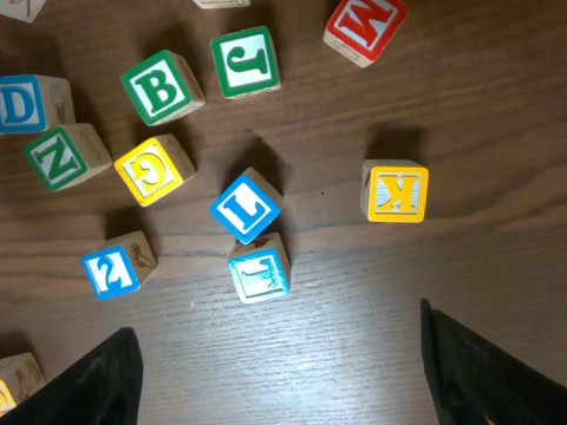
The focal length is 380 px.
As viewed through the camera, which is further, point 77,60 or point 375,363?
point 375,363

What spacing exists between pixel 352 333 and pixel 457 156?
0.13 m

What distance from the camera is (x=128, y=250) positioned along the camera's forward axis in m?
0.23

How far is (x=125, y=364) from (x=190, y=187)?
0.17 meters

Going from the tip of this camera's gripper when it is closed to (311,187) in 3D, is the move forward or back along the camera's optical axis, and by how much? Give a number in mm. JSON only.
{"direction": "forward", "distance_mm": 144}

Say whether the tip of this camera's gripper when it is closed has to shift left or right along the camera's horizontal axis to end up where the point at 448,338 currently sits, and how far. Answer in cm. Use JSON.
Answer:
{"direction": "right", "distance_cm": 3.9}

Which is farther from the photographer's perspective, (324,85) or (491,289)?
(491,289)

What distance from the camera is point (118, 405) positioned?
0.08 metres

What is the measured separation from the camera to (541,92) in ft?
0.72

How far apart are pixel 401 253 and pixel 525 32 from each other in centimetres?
14.2

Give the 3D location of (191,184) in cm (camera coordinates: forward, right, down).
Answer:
(24.2, -5.8, -1.8)

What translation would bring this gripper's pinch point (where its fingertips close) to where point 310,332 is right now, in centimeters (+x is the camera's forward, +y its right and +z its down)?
(17.0, 2.2, 4.8)

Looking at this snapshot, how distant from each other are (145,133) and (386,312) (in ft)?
0.64

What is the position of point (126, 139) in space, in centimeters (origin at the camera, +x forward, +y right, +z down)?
(23.6, -9.8, -4.6)

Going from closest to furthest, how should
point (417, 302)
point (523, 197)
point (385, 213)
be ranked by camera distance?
point (385, 213), point (523, 197), point (417, 302)

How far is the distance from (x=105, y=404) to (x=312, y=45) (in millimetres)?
202

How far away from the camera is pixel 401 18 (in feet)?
0.61

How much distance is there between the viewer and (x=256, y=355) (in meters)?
0.27

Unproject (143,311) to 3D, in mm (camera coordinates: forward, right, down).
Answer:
(267, -99, 70)

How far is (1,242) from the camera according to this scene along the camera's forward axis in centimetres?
25.8

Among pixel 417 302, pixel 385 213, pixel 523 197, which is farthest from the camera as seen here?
pixel 417 302

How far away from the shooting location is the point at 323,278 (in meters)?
0.25

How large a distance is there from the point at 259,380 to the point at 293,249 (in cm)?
10.4

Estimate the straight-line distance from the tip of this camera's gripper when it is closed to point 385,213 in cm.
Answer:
13.4

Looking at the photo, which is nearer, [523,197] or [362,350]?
[523,197]

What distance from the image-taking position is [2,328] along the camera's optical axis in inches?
10.87

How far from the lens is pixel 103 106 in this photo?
231 millimetres
